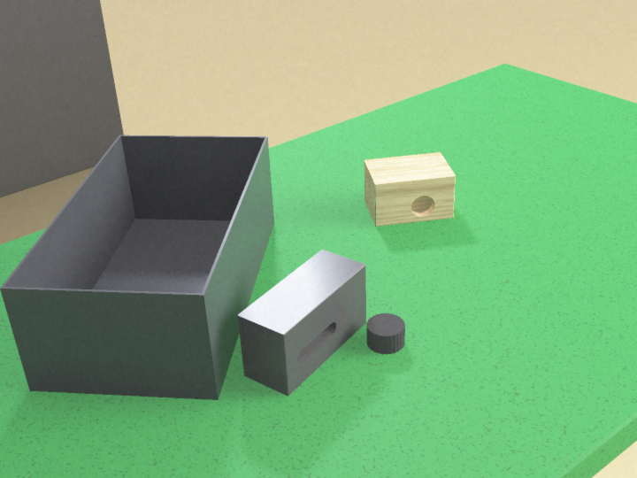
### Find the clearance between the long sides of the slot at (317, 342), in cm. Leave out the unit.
1.1

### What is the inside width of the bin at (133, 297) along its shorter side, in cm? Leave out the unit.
13.4

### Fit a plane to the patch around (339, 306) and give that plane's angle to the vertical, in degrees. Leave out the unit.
0

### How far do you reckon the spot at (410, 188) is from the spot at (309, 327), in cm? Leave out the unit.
23.1

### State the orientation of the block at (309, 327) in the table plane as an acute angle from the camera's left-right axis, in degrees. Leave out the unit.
54

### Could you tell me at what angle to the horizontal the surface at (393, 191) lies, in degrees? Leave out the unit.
90

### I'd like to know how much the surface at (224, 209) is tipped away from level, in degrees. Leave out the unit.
90

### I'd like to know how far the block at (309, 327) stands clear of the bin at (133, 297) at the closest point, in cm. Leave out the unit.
1.3

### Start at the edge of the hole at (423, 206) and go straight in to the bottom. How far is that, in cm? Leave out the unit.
0.8

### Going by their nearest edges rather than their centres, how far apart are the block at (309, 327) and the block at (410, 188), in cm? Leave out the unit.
13.3

